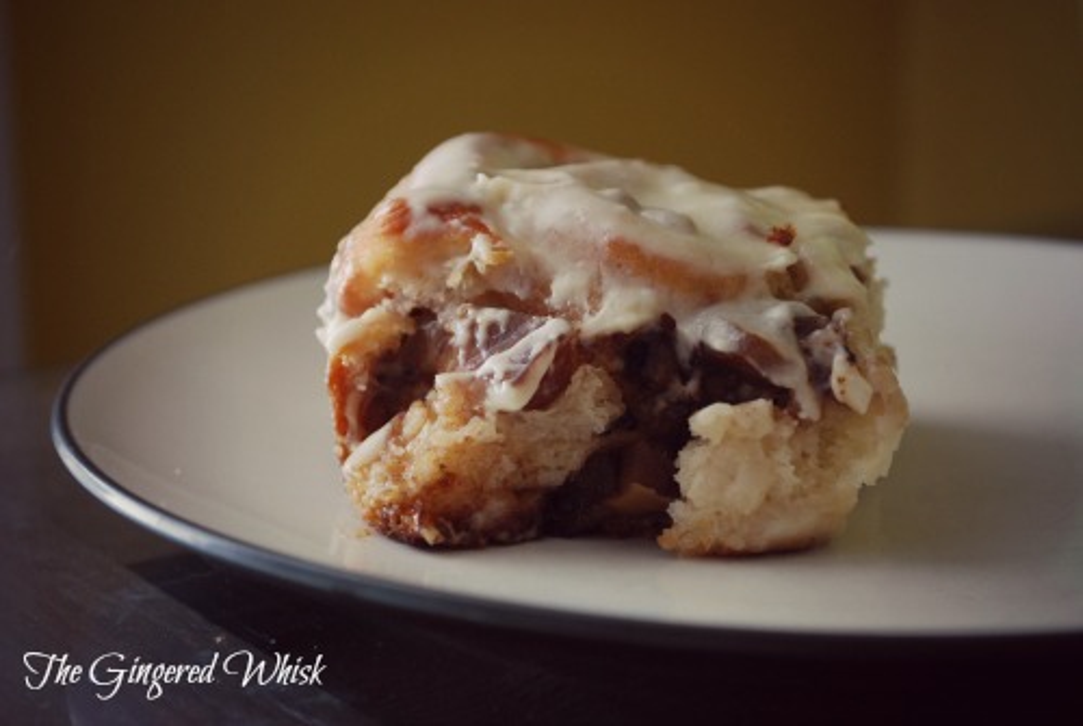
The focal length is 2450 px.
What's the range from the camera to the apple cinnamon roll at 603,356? 13.2 in or so.
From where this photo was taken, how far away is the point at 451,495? Looks like 13.3 in.
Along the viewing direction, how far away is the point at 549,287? The camera is 13.3 in from the point at 549,287.
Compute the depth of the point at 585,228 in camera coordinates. The point at 585,228 sits about 13.4 in away.
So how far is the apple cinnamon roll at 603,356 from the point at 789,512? Approximately 1.3 in.
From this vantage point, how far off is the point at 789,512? About 13.1 in from the camera.
